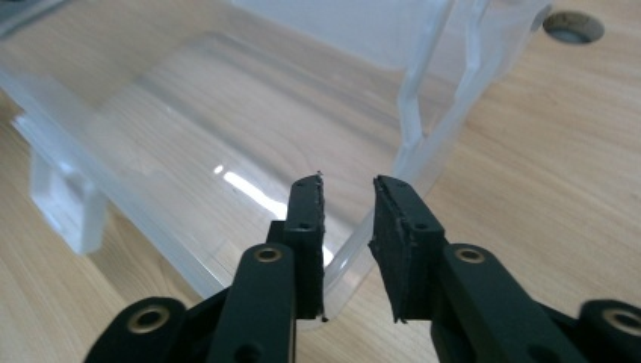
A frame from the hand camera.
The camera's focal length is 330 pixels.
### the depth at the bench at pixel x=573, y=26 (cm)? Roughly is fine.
31 centimeters.

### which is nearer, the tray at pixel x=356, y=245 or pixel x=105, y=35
The tray at pixel x=356, y=245.

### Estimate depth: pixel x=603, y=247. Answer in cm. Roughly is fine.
20 centimeters.

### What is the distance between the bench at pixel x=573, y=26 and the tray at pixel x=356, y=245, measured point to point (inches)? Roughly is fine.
14 inches.

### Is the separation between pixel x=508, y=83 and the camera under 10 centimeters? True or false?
False.

